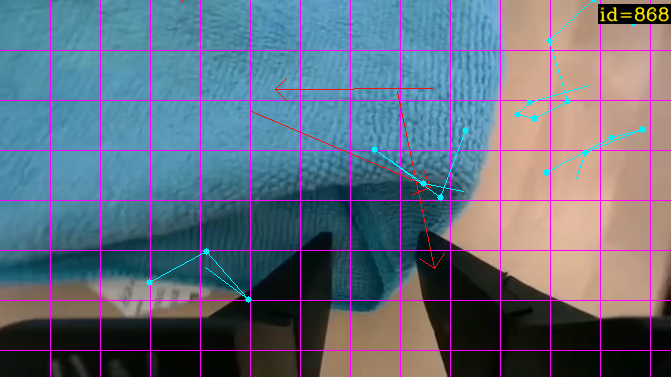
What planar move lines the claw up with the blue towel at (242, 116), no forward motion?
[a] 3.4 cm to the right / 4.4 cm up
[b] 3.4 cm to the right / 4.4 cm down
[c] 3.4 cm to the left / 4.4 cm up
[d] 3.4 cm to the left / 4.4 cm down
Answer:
c
